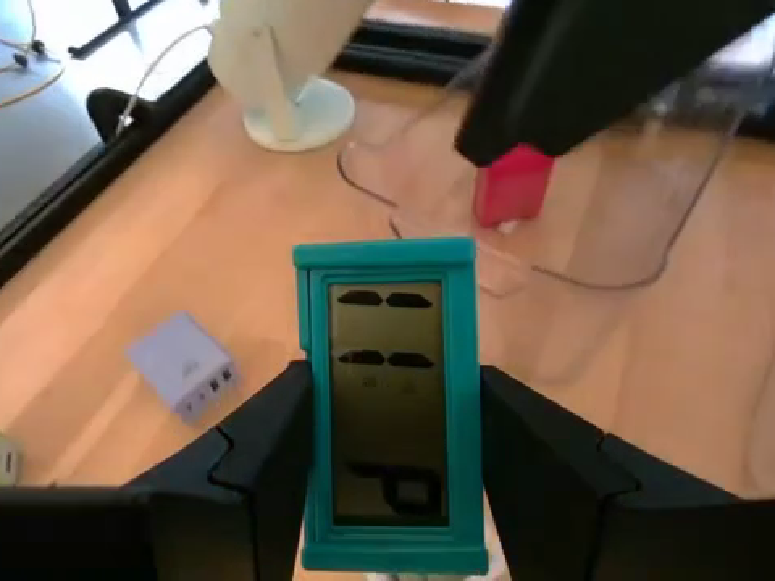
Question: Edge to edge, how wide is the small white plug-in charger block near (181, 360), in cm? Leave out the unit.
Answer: 5.7

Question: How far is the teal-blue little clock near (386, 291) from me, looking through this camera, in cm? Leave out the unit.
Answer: 10.1

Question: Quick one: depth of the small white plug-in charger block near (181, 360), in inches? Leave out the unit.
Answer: 12.2

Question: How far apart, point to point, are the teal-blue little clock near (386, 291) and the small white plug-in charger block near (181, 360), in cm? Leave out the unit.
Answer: 23.6

